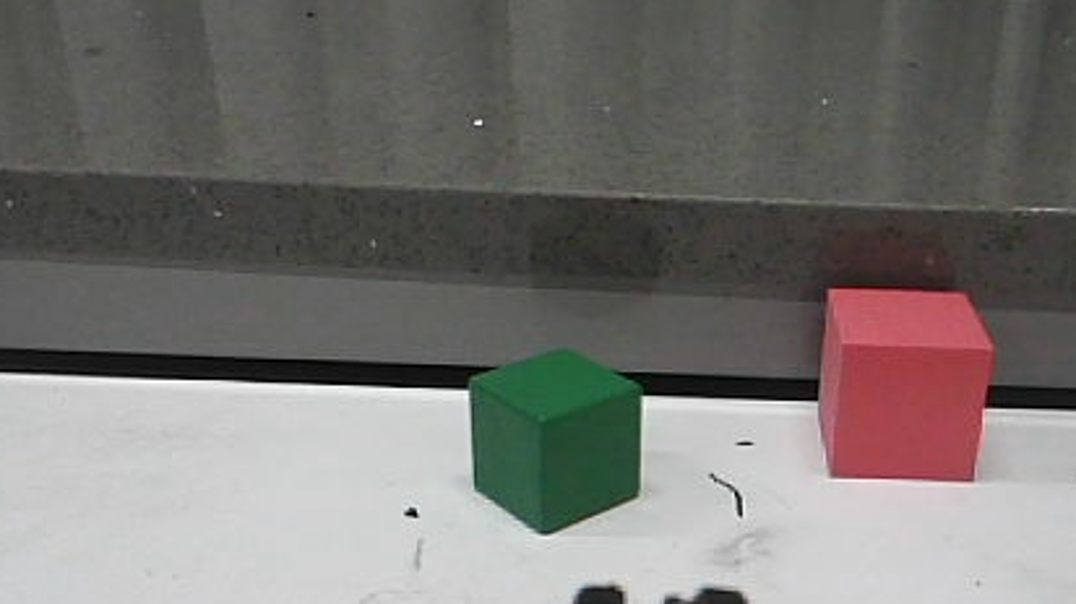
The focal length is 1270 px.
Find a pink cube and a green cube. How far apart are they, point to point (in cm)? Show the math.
Pink cube: pixel (907, 355), depth ≈ 49.8 cm
Green cube: pixel (553, 420), depth ≈ 46.0 cm
Difference in the image plane ≈ 13.7 cm
Depth difference = 49.8 - 46.0 = 3.8 cm
Distance = sqrt(difference in the image plane^2 + depth difference^2) = sqrt(13.7^2 + 3.8^2) = 14.2 cm
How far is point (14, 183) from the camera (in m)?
0.554
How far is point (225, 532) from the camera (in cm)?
47.2
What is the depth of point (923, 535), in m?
0.486
